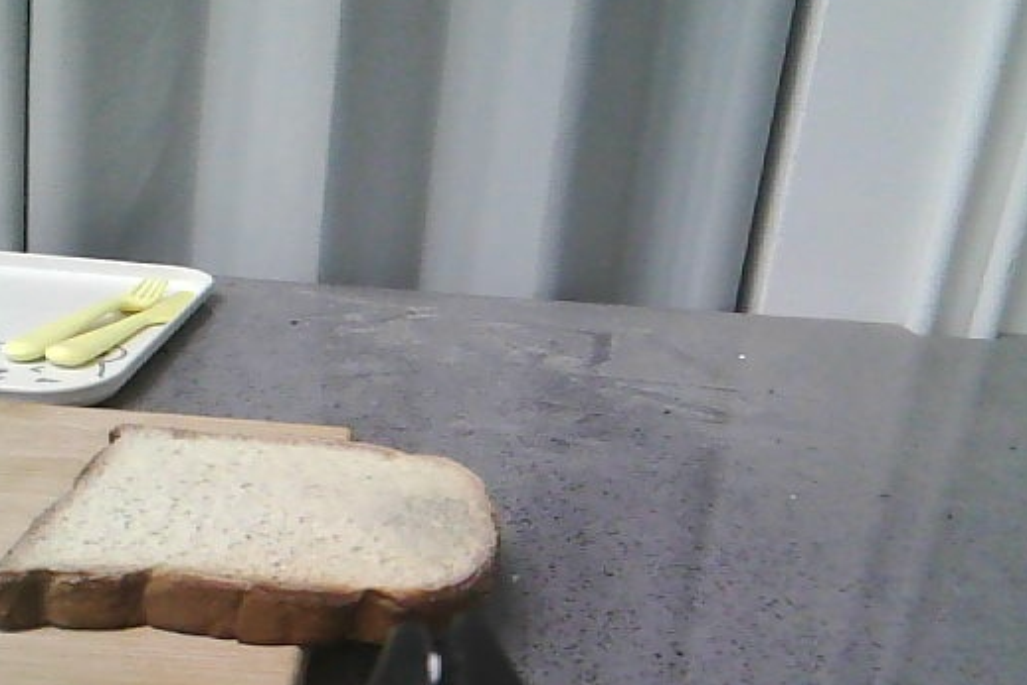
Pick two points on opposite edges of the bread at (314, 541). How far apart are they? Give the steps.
True size ~ 13.6 cm
Opposite edges: (30, 526), (494, 552)
Apparent size = sqrt((494 - 30)**2 + (552 - 526)**2) = 465 px
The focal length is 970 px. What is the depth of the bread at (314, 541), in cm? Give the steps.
Depth = focal length * true size / apparent size = 970 * 13.6 / 465 = 28.4 cm
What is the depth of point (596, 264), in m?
0.76
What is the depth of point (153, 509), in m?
0.30
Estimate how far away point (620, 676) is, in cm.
29.4
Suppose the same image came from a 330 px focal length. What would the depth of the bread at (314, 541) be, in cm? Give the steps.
Depth = focal length * true size / apparent size = 330 * 13.6 / 465 = 9.7 cm
